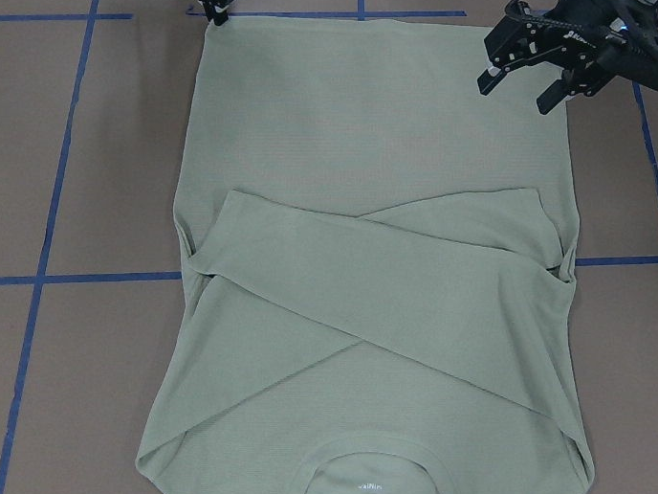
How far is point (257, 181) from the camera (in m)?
0.876
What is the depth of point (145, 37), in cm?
96.5
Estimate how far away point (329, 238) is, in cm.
84.1
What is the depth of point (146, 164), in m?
0.880
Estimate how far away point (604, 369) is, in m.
0.796
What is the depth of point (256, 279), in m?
0.807
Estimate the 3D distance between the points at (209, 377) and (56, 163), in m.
0.365
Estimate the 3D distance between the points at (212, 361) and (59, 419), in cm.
17.8
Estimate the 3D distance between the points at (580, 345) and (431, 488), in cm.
24.5
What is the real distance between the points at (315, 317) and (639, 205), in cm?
45.2
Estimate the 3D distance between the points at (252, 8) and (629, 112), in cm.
58.1
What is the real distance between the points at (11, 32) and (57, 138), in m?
0.208
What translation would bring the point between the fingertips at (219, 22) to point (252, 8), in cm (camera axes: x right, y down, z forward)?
4.0, -2.9, 3.1
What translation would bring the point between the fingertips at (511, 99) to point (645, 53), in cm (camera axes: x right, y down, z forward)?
8.5, -1.7, -16.6
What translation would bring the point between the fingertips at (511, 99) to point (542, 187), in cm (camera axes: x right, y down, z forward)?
7.0, 9.6, 17.7
